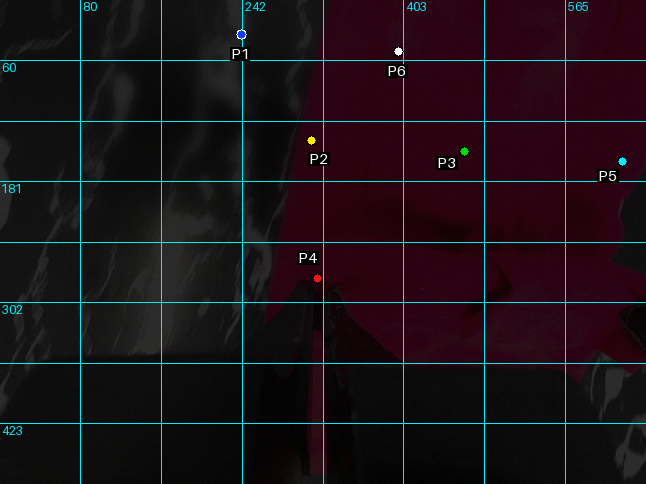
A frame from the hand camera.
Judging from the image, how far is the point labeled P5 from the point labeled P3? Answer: 3.8 inches
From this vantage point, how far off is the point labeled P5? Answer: 9.0 inches
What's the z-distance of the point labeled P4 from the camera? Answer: 6.1 inches
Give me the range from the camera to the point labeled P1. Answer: 8.3 inches
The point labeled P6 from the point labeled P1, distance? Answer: 3.4 inches
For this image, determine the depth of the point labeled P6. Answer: 8.4 inches
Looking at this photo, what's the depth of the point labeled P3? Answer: 8.7 inches
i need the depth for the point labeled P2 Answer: 8.5 inches
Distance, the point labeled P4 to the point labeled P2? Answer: 3.7 inches
